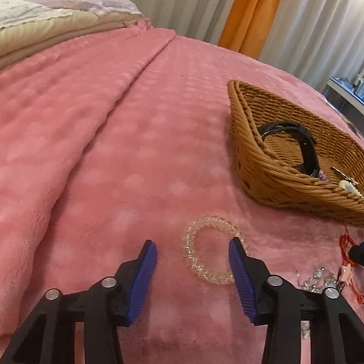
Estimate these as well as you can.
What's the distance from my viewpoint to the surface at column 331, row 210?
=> Approx. 15.8 centimeters
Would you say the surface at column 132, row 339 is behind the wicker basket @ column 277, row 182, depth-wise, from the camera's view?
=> No
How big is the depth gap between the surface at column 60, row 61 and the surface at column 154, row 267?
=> Approx. 16.6 centimeters
